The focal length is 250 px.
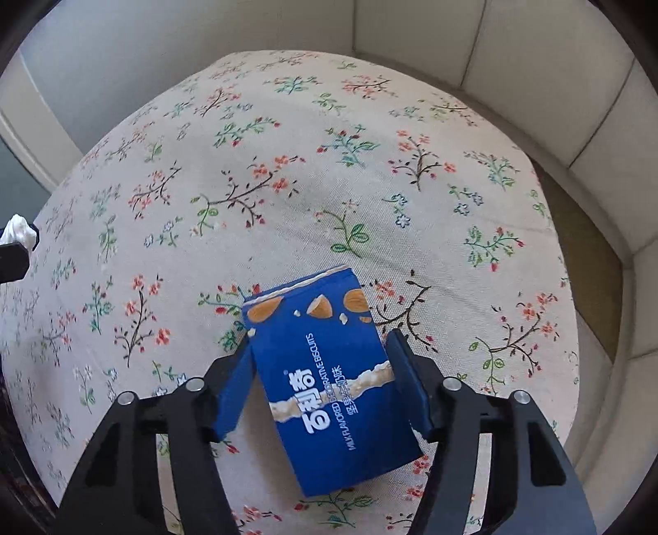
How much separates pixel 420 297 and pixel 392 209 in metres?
0.054

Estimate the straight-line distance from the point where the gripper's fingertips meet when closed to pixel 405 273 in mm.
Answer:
56

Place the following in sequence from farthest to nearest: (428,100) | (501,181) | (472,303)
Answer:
(428,100), (501,181), (472,303)

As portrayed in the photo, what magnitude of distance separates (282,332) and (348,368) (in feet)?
0.104

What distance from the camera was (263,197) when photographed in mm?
153

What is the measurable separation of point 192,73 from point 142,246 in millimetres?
487

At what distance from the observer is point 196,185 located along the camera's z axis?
0.161 meters

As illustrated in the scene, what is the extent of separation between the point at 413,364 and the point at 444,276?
0.211 ft

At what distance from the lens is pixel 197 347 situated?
0.121m

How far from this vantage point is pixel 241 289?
0.133 metres

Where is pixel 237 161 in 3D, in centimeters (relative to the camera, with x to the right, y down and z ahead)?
(-6.2, -7.9, 16.3)

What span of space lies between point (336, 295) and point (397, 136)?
13.3 cm

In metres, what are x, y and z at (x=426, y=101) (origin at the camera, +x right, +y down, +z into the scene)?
(0.098, -0.164, 0.189)

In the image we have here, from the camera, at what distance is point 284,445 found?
85 millimetres

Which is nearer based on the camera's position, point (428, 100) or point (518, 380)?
point (518, 380)

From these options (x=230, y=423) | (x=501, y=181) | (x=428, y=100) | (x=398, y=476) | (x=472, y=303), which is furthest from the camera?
(x=428, y=100)

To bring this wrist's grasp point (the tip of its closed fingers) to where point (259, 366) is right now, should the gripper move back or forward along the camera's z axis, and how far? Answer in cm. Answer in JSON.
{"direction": "back", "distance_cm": 3.0}

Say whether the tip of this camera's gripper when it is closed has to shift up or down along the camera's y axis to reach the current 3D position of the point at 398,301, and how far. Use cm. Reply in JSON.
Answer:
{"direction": "up", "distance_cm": 2.1}

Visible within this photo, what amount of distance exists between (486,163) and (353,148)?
0.371 feet

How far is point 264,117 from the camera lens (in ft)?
0.577

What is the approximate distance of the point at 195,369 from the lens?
0.383 ft

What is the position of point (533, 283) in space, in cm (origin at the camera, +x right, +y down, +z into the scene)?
(13.9, 0.7, 12.7)

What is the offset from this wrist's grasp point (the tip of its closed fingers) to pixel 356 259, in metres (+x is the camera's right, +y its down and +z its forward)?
(0.016, -0.044, 0.007)

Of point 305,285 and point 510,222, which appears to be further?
point 510,222

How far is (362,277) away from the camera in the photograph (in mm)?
133

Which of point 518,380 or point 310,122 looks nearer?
point 518,380

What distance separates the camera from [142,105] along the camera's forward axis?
32.8 cm
